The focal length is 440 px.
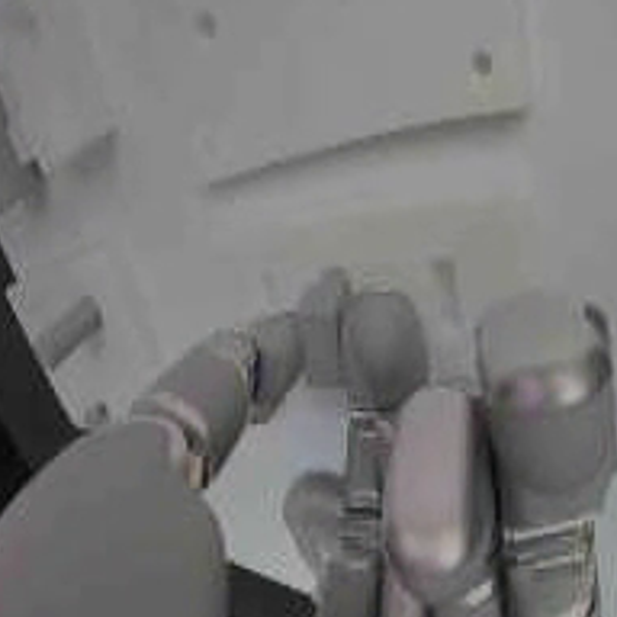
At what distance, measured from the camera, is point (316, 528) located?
0.200m

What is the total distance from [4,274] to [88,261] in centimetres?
17.1

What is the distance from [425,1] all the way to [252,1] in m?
0.049

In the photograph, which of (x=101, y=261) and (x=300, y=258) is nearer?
(x=300, y=258)

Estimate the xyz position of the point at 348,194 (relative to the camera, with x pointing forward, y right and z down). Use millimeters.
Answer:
(137, 12, -29)

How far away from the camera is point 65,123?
157 millimetres

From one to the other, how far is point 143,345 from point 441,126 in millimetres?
166

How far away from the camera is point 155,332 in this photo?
0.218 m

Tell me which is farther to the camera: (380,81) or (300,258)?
(300,258)

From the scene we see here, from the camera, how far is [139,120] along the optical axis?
6.44 inches

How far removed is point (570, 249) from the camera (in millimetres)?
109

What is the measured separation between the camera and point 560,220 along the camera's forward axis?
0.108 meters

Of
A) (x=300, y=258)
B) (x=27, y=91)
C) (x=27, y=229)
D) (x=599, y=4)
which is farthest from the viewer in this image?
(x=27, y=229)

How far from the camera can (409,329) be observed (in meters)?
0.126

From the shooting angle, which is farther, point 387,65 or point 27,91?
point 27,91

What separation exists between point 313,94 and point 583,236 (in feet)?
0.261

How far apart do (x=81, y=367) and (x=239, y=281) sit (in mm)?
155

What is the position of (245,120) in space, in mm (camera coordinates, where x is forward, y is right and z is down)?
(134, -19, -48)

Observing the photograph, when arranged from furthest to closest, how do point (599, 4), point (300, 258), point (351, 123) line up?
point (300, 258)
point (351, 123)
point (599, 4)

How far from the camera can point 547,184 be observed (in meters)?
0.106

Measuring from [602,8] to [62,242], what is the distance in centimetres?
25.6

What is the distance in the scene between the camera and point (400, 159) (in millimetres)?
124

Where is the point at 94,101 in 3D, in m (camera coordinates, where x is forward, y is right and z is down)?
(0.162, -0.085, -0.071)
